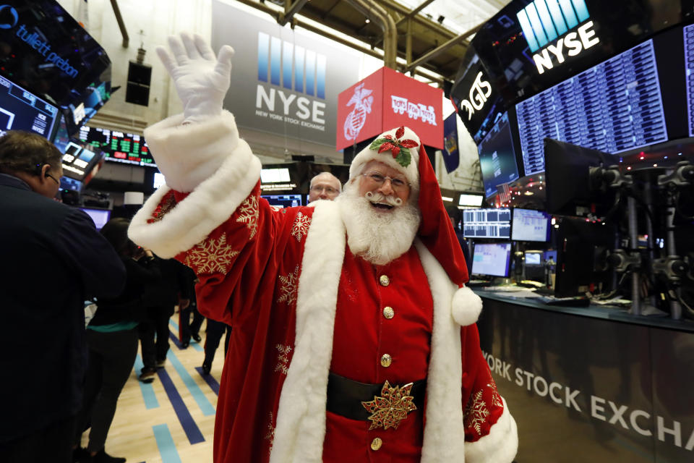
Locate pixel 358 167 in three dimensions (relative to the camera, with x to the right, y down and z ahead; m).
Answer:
(0.05, -0.27, 1.46)

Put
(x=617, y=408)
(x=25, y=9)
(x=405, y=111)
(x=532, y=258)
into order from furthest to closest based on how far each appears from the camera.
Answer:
(x=532, y=258) → (x=405, y=111) → (x=25, y=9) → (x=617, y=408)

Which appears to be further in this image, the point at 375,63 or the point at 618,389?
the point at 375,63

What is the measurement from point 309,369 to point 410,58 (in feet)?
21.8

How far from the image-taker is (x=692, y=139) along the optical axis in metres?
2.61

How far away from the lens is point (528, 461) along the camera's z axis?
2.21 meters

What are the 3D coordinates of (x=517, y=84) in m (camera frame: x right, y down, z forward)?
(1.89, -1.63, 3.88)

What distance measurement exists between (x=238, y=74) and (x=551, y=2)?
481 centimetres

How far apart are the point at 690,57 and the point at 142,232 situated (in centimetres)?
365

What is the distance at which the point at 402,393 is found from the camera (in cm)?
110

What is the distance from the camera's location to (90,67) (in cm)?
376

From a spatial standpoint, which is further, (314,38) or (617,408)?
(314,38)

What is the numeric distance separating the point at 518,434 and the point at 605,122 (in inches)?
107

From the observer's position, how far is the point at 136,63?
277 inches

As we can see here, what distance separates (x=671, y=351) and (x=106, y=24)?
9362mm

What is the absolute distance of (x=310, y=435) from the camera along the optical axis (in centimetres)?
98

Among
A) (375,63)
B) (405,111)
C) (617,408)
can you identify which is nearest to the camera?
(617,408)

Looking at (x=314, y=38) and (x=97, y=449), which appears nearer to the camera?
(x=97, y=449)

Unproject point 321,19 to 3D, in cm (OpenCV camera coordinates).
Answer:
(-45, -373, 616)

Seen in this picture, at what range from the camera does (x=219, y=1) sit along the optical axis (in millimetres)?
5770

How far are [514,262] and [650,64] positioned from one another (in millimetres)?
2446

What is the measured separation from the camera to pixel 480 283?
3.98 metres

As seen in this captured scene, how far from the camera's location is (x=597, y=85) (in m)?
3.13
